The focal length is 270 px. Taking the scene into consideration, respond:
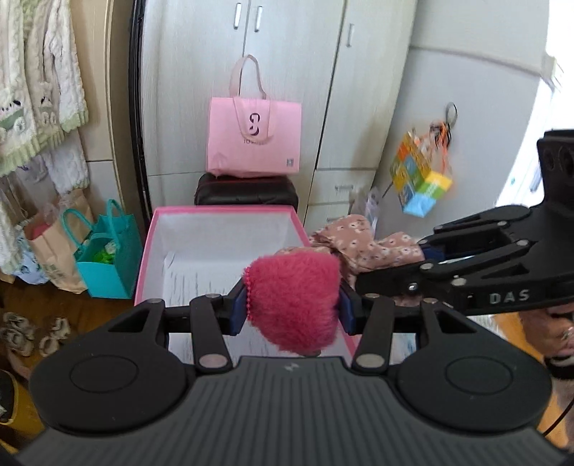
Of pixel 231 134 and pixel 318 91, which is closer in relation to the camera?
pixel 231 134

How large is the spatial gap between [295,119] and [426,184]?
50.3 centimetres

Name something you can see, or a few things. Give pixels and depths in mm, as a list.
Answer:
- black case [247,191]: 893 mm
- fluffy magenta pom-pom [294,299]: 118 mm
- open pink box [215,247]: 406 mm
- teal bag [107,265]: 715 mm
- pink tote bag [254,143]: 865 mm

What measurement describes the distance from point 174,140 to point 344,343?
2.956 ft

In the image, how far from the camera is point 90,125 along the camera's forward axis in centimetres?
80.7

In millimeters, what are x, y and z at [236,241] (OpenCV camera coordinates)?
(-82, 31, 410)

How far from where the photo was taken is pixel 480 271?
115mm

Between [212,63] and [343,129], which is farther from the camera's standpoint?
[343,129]

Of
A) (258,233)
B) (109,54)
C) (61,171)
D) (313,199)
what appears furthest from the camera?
(313,199)

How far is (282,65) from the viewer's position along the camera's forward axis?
845mm

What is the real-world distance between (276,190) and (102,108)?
0.774 m

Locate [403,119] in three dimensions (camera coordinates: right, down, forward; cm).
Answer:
(51.2, -45.9, 106.4)

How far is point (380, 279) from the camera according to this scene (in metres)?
0.147

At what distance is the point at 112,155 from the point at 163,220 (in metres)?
0.845

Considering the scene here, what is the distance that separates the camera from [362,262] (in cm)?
15.5

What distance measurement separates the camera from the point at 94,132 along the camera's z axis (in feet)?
2.719

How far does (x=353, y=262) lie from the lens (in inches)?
6.17

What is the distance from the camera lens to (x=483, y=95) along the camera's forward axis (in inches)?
25.20
